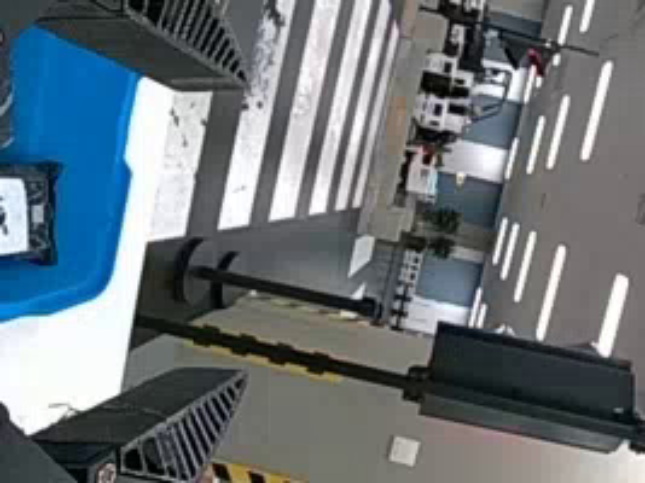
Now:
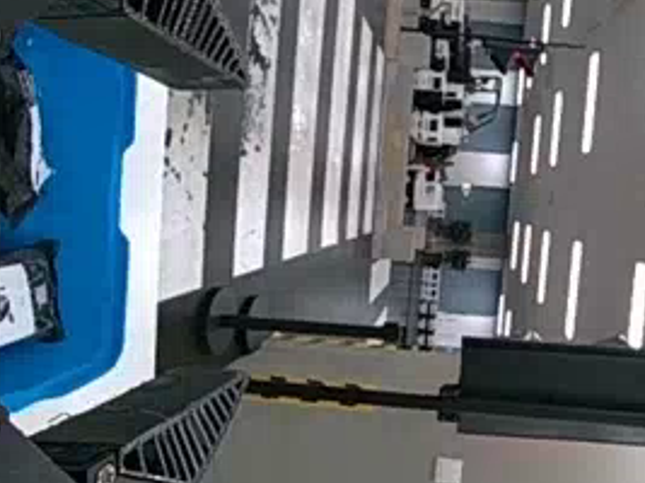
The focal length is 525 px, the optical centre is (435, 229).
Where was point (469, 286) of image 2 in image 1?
[449, 274]
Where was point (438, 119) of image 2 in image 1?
[443, 104]
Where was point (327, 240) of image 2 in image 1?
[315, 208]
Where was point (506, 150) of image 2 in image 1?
[505, 146]
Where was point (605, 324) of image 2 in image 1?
[577, 330]
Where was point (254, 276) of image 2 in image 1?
[238, 232]
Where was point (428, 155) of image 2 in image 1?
[428, 139]
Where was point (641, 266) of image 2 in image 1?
[621, 279]
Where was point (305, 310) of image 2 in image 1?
[284, 273]
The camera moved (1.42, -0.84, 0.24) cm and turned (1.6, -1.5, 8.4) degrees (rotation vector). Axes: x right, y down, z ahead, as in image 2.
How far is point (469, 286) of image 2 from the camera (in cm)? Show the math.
Match in image 1: (449, 274)
Lens distortion: small
With the camera's turn undone = (449, 274) rotated by (-1.6, 1.5, -8.4) degrees = (470, 285)
Parallax in x = 470 - 469 = 1 px, too small to triangulate
Estimated depth ≈ 1275.5 cm
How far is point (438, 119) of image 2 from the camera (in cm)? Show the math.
Match in image 1: (443, 104)
Lens distortion: small
With the camera's turn undone = (443, 104) rotated by (-1.6, 1.5, -8.4) degrees = (439, 118)
Parallax in x = 439 - 438 = 1 px, too small to triangulate
Estimated depth ≈ 964.5 cm
